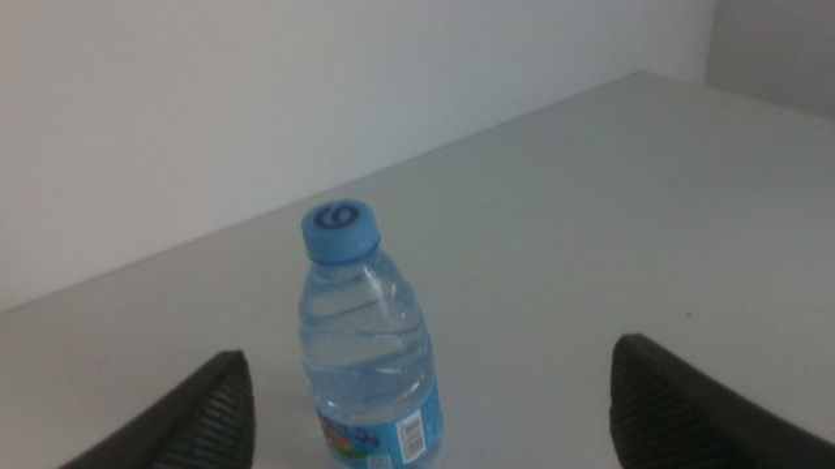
Estimate how far the bottle seen at [363, 334] sits to the left or right of the gripper tips. Left 2.8 cm.
Would the gripper still be short of the bottle seen at [363, 334] after advancing 7 cm in the direction it points? Yep.
